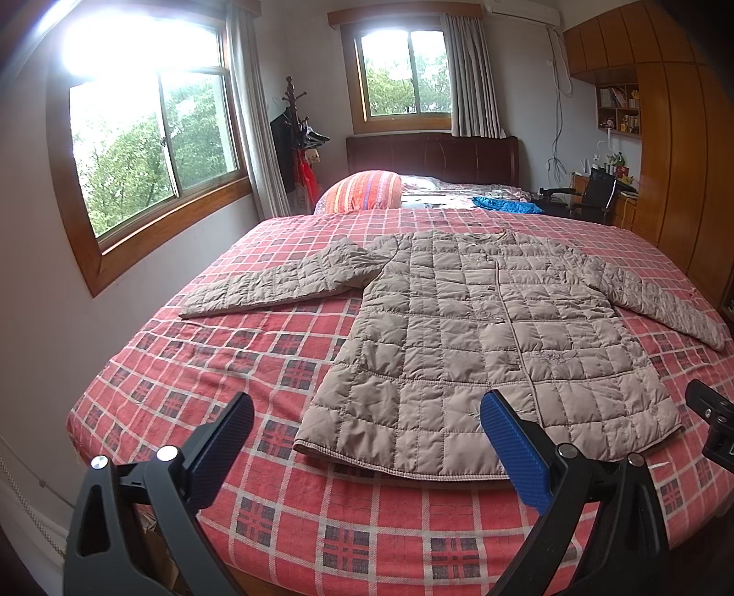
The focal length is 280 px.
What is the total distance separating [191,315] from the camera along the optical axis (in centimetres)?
50.2

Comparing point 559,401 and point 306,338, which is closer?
point 559,401

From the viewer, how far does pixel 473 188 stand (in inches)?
90.45

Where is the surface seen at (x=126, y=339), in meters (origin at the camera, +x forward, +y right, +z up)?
(1.000, -1.133, -0.114)

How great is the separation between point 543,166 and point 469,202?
1270 mm

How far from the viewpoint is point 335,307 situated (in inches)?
18.41

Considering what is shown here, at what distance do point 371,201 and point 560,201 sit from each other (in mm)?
1972

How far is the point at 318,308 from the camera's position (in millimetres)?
474

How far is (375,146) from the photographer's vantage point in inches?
102.27

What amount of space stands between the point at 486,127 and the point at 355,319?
9.124ft

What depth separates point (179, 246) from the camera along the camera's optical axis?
134.7cm

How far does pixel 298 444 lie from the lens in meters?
0.23

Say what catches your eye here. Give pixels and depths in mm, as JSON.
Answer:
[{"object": "red plaid cover", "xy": [257, 357], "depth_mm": 388}]

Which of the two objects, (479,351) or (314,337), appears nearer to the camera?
(479,351)

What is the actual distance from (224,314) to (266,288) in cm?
9.8

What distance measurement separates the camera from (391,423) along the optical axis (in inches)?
10.22

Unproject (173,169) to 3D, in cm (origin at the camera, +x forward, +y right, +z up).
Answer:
(132.3, -121.3, 92.3)

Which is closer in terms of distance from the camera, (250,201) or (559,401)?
(559,401)
